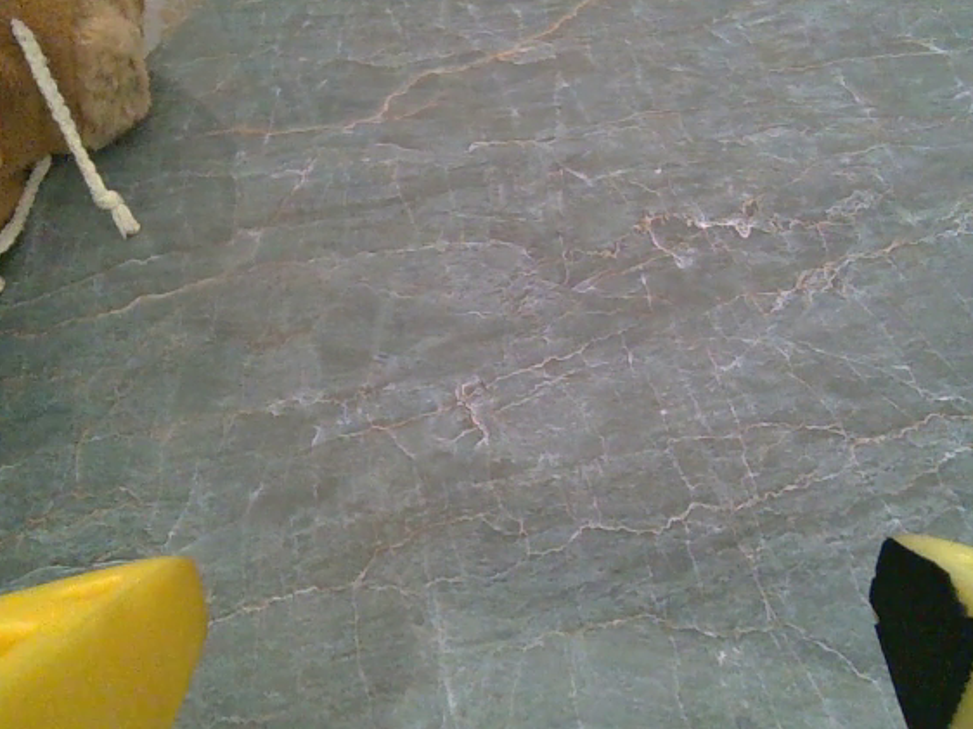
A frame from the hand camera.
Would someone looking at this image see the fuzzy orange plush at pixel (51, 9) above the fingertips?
yes
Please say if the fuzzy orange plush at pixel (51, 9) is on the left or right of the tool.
left
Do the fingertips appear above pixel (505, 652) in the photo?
yes
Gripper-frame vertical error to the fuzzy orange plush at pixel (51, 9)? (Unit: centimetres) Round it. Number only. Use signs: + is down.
-7
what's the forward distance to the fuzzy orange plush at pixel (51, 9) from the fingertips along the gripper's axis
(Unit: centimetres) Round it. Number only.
20
